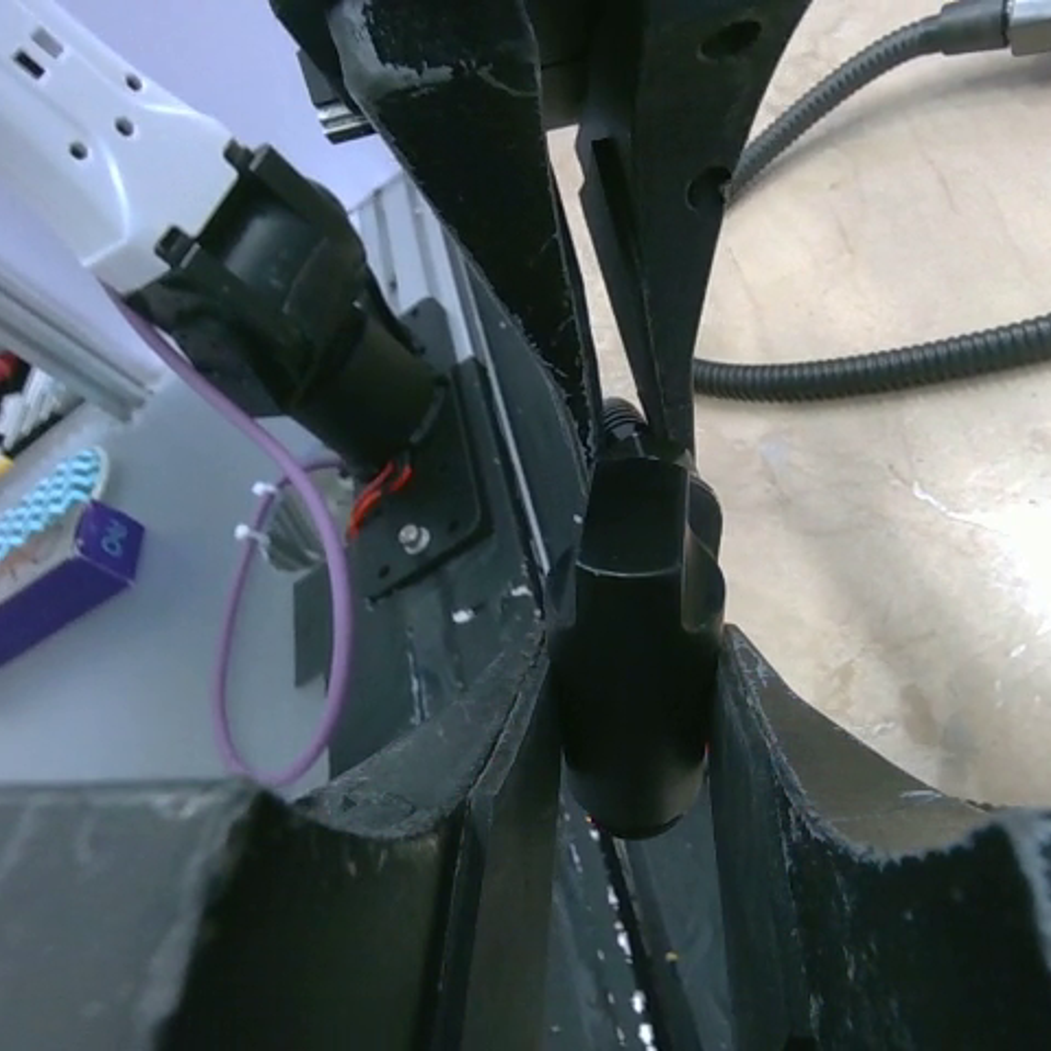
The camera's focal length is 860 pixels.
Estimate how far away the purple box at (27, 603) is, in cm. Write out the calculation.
Actual size ≈ 5.1 cm
Edges: (2, 563), (48, 635)
Size in pixels = sqrt((48 - 2)^2 + (635 - 563)^2) = 85 px
Distance = focal length * actual size / size in pixels = 860 * 5.1 / 85 = 51.6 cm
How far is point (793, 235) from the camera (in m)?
0.384
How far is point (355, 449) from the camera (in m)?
0.413
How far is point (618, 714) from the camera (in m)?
0.120
